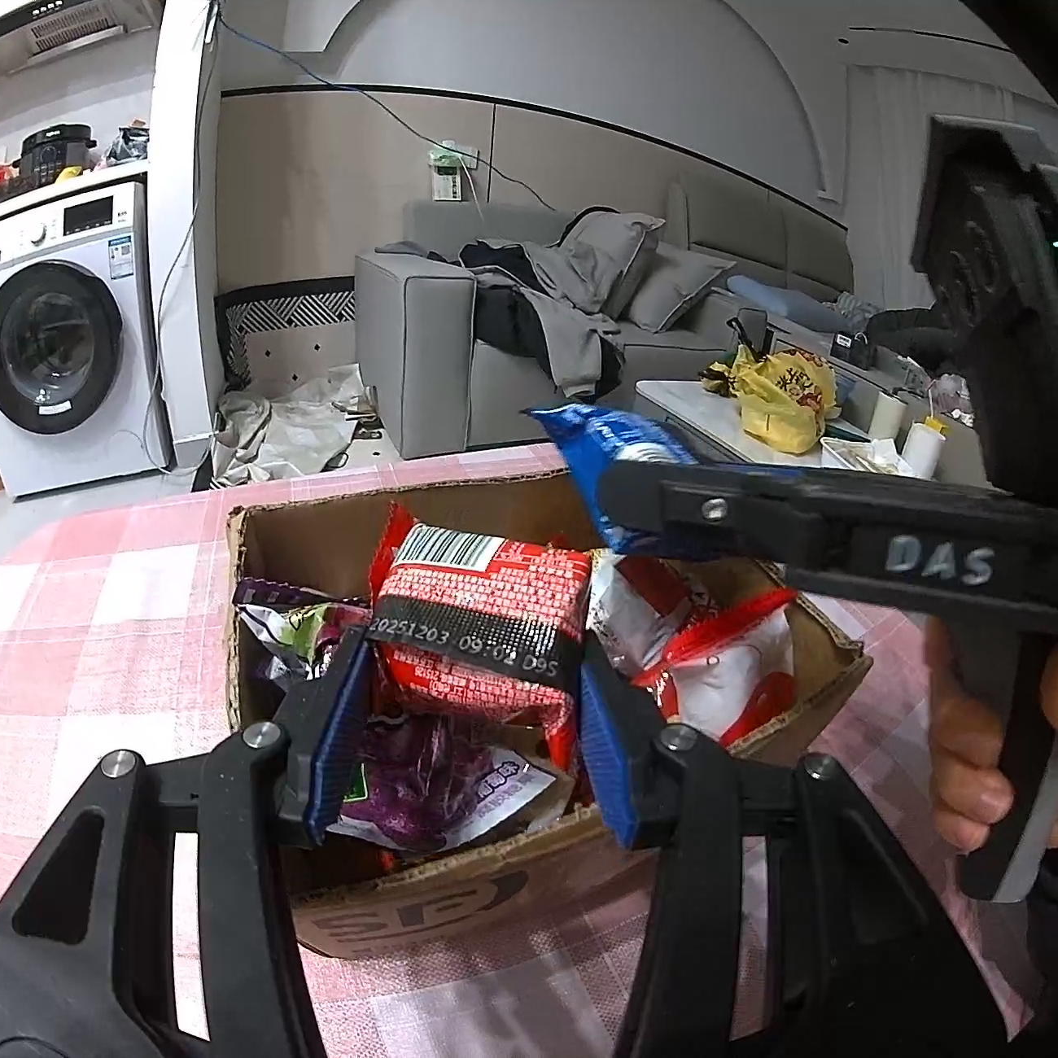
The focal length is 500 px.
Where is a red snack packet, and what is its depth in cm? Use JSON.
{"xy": [478, 622], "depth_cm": 11.0}
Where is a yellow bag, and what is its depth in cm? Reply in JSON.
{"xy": [785, 395], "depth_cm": 93.9}
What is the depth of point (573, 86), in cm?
186.0
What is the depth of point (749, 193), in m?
2.516
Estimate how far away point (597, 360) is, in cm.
150.6
